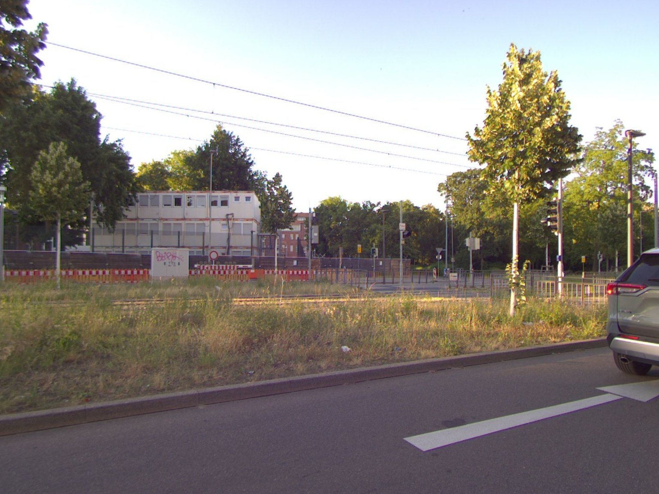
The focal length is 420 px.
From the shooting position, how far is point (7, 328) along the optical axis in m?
5.65

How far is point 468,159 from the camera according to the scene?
1084 centimetres

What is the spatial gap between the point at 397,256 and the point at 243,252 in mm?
21100

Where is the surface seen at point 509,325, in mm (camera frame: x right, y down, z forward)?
(3399, 1441, 8238)

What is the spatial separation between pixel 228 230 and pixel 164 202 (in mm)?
7300

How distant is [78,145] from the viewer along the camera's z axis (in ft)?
113

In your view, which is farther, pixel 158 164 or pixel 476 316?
pixel 158 164

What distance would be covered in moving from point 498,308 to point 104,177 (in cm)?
4106

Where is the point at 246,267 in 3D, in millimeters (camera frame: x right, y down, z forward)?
(-6534, 1542, 32496)

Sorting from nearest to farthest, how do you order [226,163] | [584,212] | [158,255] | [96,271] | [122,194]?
[158,255] → [96,271] → [122,194] → [226,163] → [584,212]

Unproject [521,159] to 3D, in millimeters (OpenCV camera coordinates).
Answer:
(4230, -1861, 9634)

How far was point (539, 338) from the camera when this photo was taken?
7249mm

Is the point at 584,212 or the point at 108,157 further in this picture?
the point at 584,212

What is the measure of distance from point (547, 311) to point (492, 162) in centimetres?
346

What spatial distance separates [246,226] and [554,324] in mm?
37764

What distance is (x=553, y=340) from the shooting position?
7.05 m

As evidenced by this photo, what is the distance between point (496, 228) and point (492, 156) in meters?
57.4

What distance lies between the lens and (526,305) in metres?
10.1

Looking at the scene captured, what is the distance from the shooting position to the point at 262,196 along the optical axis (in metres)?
22.0

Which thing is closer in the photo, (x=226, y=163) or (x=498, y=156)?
(x=498, y=156)

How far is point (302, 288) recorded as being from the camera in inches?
745

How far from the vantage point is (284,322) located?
7101mm

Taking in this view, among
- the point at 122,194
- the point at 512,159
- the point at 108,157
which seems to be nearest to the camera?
the point at 512,159
